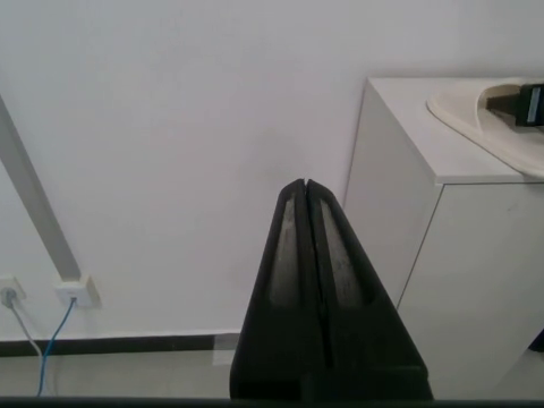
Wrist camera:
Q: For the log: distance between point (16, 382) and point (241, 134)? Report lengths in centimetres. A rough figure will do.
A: About 84 cm.
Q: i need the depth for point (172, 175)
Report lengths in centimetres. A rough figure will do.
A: About 62 cm.
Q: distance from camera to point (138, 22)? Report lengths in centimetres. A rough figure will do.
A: About 48 cm.
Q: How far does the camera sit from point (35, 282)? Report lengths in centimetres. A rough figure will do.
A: About 78 cm.
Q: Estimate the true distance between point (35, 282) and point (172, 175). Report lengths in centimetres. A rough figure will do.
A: About 42 cm.
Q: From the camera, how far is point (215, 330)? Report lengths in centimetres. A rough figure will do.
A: About 92 cm.
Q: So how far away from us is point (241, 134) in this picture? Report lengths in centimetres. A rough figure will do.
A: About 58 cm.
